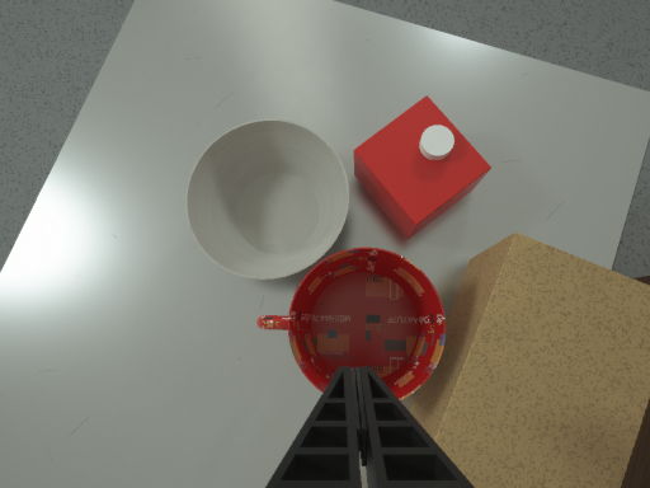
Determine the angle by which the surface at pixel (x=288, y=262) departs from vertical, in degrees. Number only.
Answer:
29
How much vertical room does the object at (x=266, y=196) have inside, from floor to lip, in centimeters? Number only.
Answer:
5
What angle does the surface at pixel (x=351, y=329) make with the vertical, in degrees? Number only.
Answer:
90
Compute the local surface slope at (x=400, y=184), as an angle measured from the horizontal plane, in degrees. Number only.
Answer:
0
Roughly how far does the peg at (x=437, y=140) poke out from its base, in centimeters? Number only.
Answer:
1
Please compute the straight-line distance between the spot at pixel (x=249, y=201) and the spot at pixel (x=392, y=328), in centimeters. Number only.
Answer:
17
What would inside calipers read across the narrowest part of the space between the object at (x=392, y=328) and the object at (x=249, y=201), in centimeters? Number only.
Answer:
1
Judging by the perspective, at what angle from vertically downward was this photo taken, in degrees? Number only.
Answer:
11
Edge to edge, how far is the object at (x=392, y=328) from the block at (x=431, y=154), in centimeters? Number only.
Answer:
4
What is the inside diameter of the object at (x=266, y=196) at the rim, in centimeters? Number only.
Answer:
13
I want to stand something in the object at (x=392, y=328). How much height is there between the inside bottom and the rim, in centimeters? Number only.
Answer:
11
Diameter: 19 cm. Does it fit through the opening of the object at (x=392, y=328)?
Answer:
No
